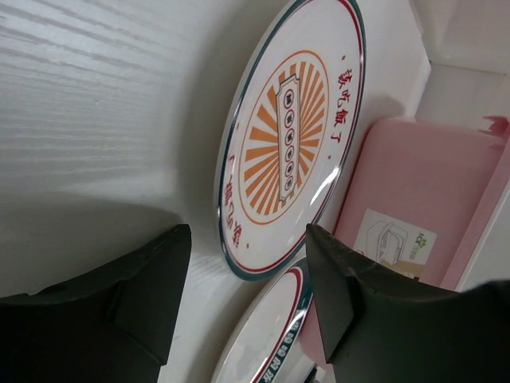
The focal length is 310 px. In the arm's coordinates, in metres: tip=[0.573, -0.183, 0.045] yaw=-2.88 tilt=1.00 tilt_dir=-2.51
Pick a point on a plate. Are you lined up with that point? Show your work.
Plate: pixel (292, 115)
Where the gripper would land if lowered vertically: (224, 220)
Error right in the picture ≈ 0.074 m
Error up in the picture ≈ 0.032 m
Picture right, in the arm's axes = (cos(yaw), sin(yaw)) = (cos(-2.88), sin(-2.88)) = (-0.966, -0.259)
Picture up, in the arm's axes = (-sin(yaw), cos(yaw)) = (0.259, -0.966)
Move = error right · picture right + error up · picture up = 0.074 · (-0.966, -0.259) + 0.032 · (0.259, -0.966) = (-0.063, -0.050) m
New position = tip + move = (0.573, -0.183) + (-0.063, -0.050) = (0.510, -0.233) m
Distance to move = √((-0.063)² + (-0.050)²) = 0.080 m
Lined up (within 0.02 m)? 0.080 ≥ 0.02, so no
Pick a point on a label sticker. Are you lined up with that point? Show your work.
Label sticker: pixel (390, 241)
Where the gripper would land if lowered vertically: (224, 220)
Error right in the picture ≈ 0.219 m
Error up in the picture ≈ -0.148 m
Picture right, in the arm's axes = (cos(yaw), sin(yaw)) = (cos(-2.88), sin(-2.88)) = (-0.966, -0.259)
Picture up, in the arm's axes = (-sin(yaw), cos(yaw)) = (0.259, -0.966)
Move = error right · picture right + error up · picture up = 0.219 · (-0.966, -0.259) + (-0.148) · (0.259, -0.966) = (-0.250, 0.086) m
New position = tip + move = (0.573, -0.183) + (-0.250, 0.086) = (0.323, -0.097) m
Distance to move = √((-0.250)² + 0.086²) = 0.264 m
Lined up (within 0.02 m)? 0.264 ≥ 0.02, so no
